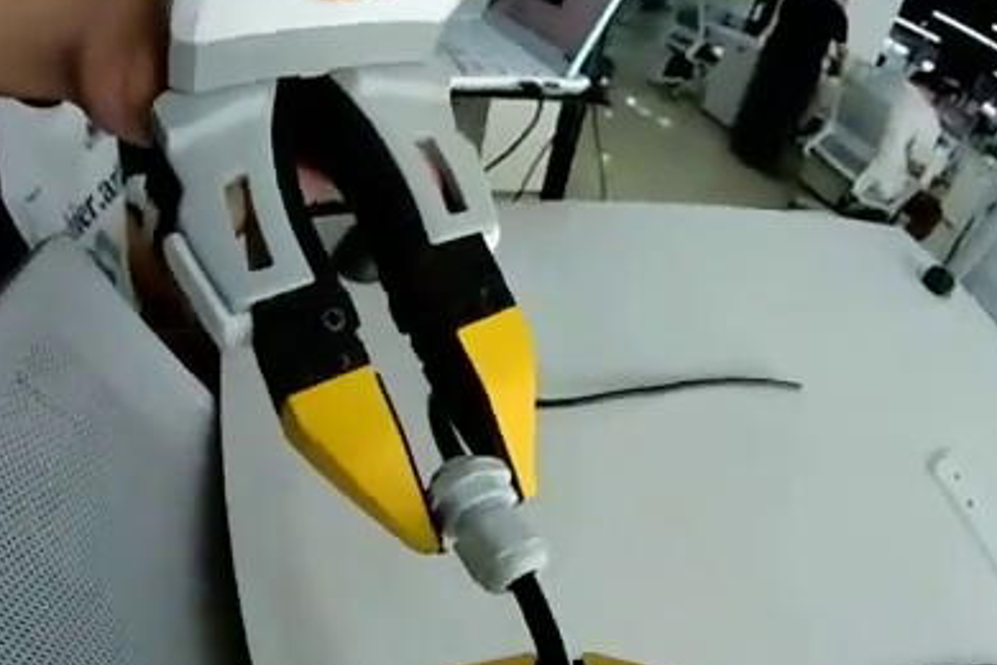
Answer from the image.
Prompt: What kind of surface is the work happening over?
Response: A plain, light-coloured tabletop

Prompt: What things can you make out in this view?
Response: Gripper, cable with grey fitting, table, laptop, chair, people

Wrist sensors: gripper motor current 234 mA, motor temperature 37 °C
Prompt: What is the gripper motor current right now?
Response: The gripper motor current is 234 mA.

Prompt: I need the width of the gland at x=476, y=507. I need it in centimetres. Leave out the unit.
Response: 1.9

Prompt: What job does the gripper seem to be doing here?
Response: Handling a cable with a fitting

